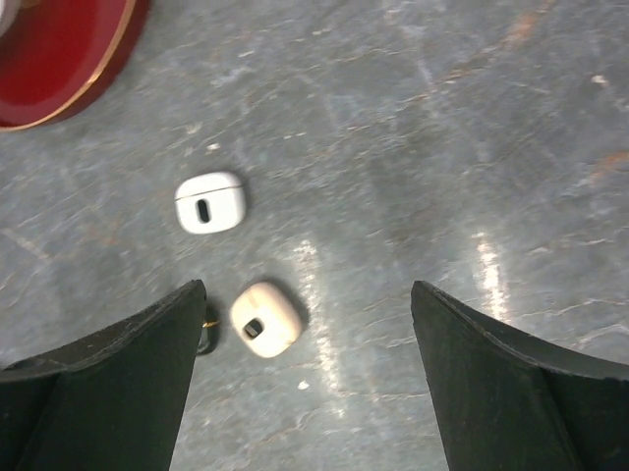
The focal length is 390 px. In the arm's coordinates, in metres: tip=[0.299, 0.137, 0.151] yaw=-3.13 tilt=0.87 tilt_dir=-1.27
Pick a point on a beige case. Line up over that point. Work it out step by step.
Beige case: pixel (260, 306)
Spot straight below the gripper: (369, 257)
Gap right in the picture ≈ -0.075 m
Gap up in the picture ≈ -0.036 m
Picture right, in the arm's axes = (cos(yaw), sin(yaw)) = (cos(-3.13), sin(-3.13)) = (-1.000, -0.012)
Picture up, in the arm's axes = (-sin(yaw), cos(yaw)) = (0.012, -1.000)
Move = gap right × picture right + gap up × picture up = -0.075 × (-1.000, -0.012) + (-0.036) × (0.012, -1.000) = (0.075, 0.037) m
New position = tip + move = (0.299, 0.137) + (0.075, 0.037) = (0.374, 0.174) m
Distance to move = √(0.075² + 0.037²) = 0.084 m
Lined up before moving (within 0.02 m)? 0.084 ≥ 0.02, so no
